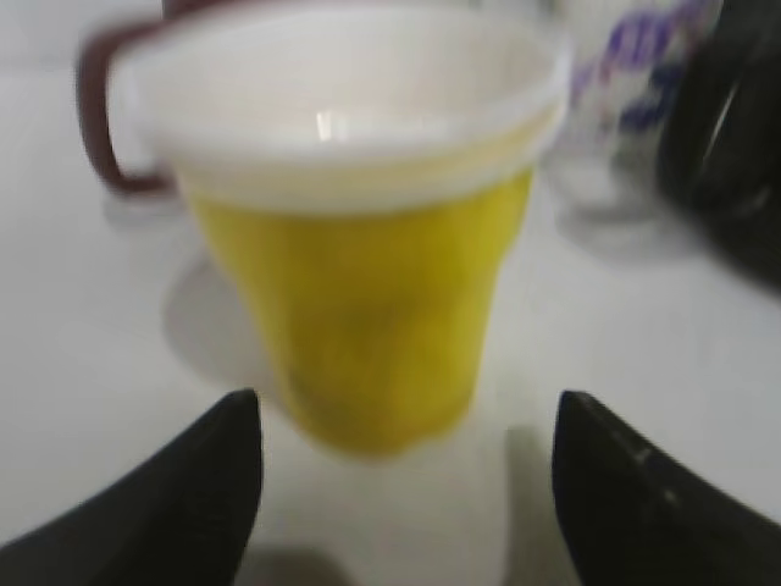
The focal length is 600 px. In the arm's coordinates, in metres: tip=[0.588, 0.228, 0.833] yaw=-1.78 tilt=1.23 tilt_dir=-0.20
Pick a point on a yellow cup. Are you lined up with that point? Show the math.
Yellow cup: at (366, 305)
Spot straight below the gripper: (404, 450)
Offset right in the image ≈ -0.007 m
Offset up in the image ≈ 0.003 m
Image right, in the arm's axes = (cos(yaw), sin(yaw)) = (cos(-1.78), sin(-1.78)) = (-0.208, -0.978)
Image up, in the arm's axes = (-sin(yaw), cos(yaw)) = (0.978, -0.208)
Move = offset right × image right + offset up × image up = -0.007 × (-0.208, -0.978) + 0.003 × (0.978, -0.208) = (0.004, 0.006) m
Goal = tip + move = (0.588, 0.228) + (0.004, 0.006) = (0.592, 0.234) m
Distance to move = √(0.004² + 0.006²) = 0.007 m
Lined up (within 0.02 m)? 0.007 < 0.02, so yes
